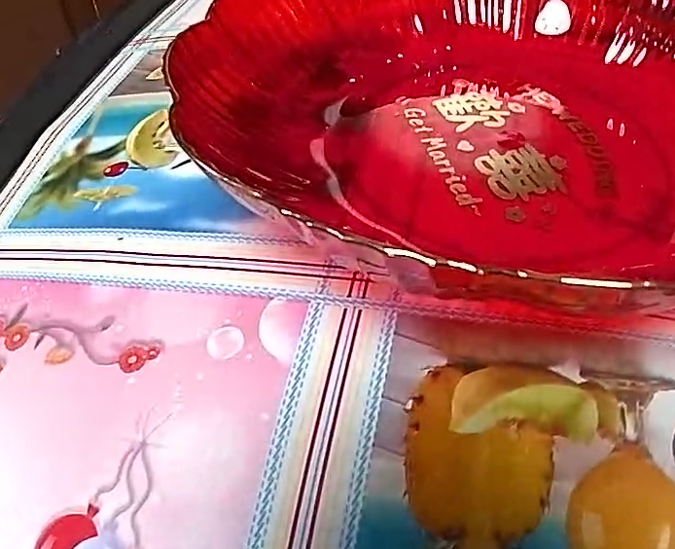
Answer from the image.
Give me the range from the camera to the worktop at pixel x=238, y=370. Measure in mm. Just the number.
144
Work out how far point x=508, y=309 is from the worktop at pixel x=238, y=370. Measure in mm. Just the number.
69
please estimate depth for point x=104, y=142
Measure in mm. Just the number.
223
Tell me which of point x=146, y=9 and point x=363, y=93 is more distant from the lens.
point x=146, y=9
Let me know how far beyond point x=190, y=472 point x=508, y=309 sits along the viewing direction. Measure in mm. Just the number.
22
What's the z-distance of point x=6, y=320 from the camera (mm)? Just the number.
166
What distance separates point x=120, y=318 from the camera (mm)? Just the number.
160
